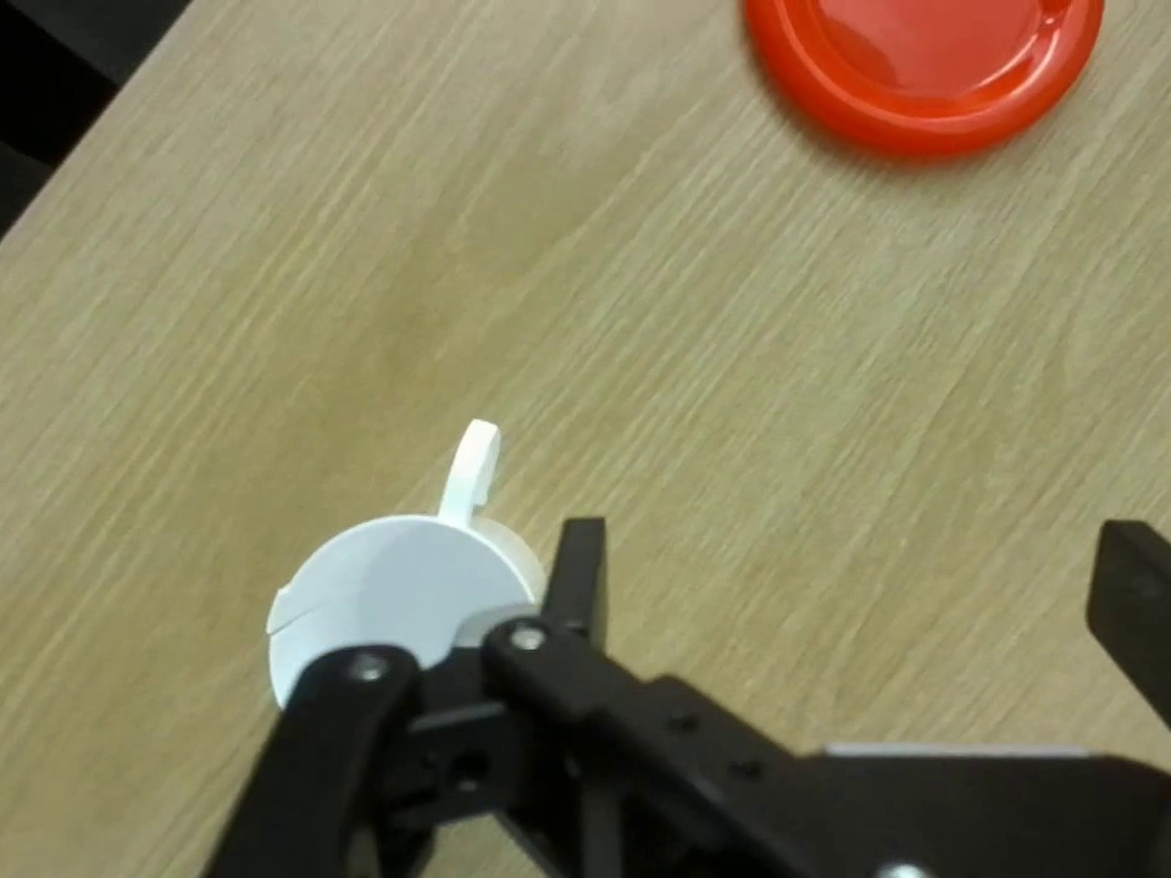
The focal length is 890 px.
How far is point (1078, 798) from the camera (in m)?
0.090
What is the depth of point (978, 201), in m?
0.326
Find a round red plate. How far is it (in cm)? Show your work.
Location: (925, 77)
Endpoints: (773, 78), (1076, 78)
Span in the image = 1076 − 773 = 303 px
Real span ≈ 10.7 cm
Distance = focal length × real span ÷ span in the image = 890 × 10.7 ÷ 303 = 31.4 cm
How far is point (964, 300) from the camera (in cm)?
32.4
